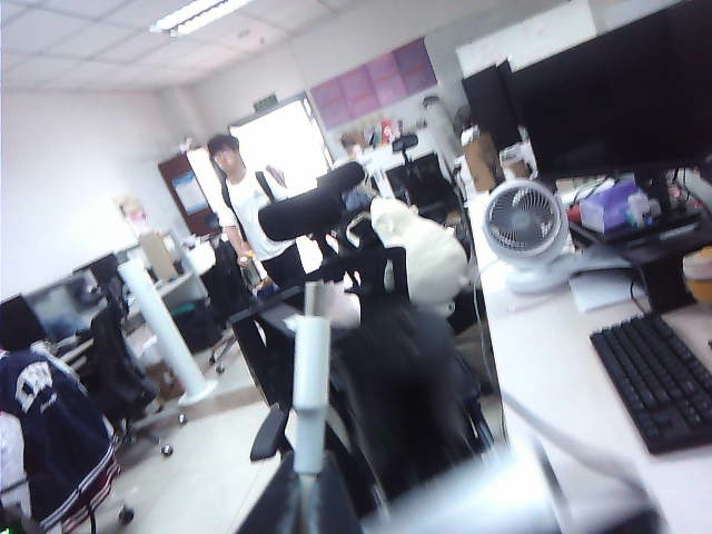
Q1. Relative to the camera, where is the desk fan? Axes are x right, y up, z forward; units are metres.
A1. (0.450, 0.135, 1.399)

